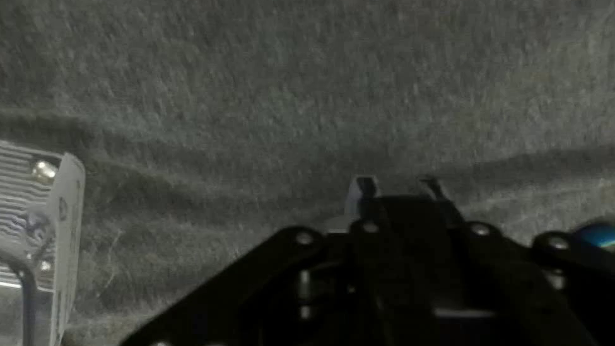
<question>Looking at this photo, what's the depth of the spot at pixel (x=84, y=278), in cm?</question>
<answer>The distance between the lens and the spot at pixel (x=84, y=278) is 22.9 cm.</answer>
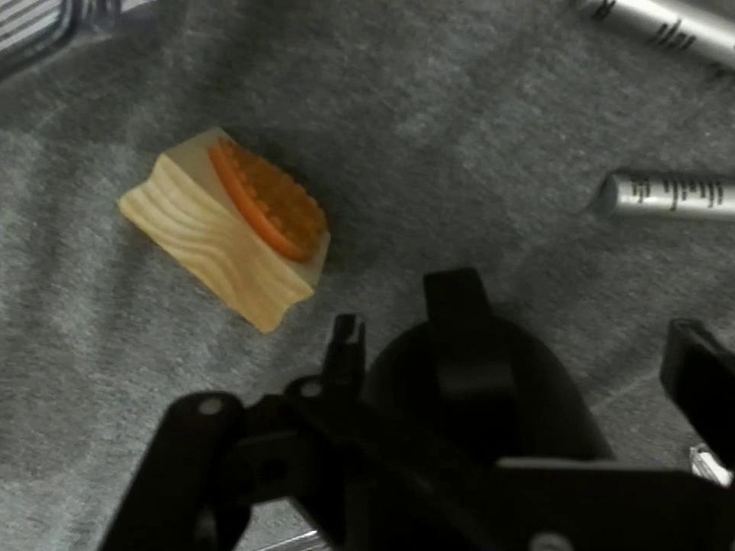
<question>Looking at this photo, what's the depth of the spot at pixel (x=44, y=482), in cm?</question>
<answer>The distance between the lens and the spot at pixel (x=44, y=482) is 25.2 cm.</answer>
